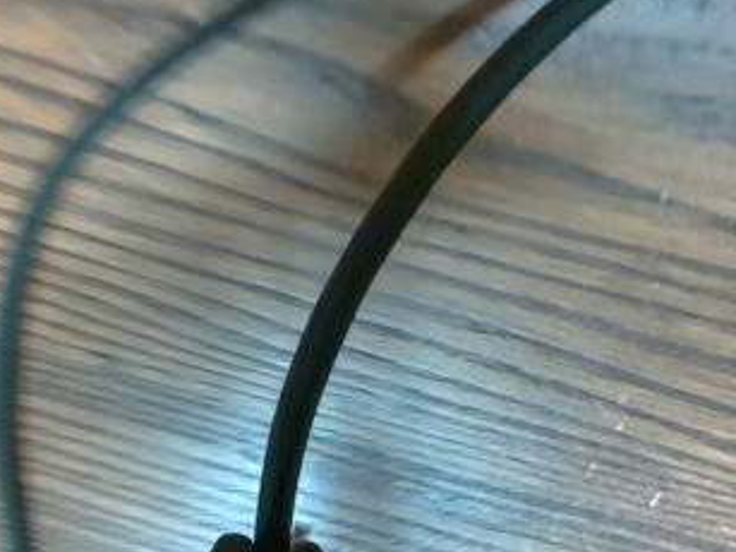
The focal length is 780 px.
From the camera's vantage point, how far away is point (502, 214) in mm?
131

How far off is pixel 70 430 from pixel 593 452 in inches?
3.93

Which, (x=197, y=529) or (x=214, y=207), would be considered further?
(x=197, y=529)

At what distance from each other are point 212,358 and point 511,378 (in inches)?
2.13

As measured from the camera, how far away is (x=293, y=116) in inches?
5.02

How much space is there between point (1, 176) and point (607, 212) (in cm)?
10.4

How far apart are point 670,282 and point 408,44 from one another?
57 mm

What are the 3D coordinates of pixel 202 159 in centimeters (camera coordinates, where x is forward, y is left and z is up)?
(13.1, 2.8, 2.0)

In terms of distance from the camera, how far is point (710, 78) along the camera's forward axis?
122mm

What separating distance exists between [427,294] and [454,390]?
1.9 cm

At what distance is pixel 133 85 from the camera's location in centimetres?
12.7

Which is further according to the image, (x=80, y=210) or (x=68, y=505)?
(x=68, y=505)

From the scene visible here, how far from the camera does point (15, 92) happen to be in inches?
5.07

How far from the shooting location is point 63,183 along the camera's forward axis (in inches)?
5.26

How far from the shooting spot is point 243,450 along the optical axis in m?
0.149

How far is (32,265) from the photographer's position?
0.139 m

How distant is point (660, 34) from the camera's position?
121mm

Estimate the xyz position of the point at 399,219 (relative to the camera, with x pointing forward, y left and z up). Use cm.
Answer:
(12.9, -0.5, 0.9)

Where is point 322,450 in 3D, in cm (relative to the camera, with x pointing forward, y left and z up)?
(14.8, 0.9, -3.3)

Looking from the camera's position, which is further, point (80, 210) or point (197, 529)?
point (197, 529)

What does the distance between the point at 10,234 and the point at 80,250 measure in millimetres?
14
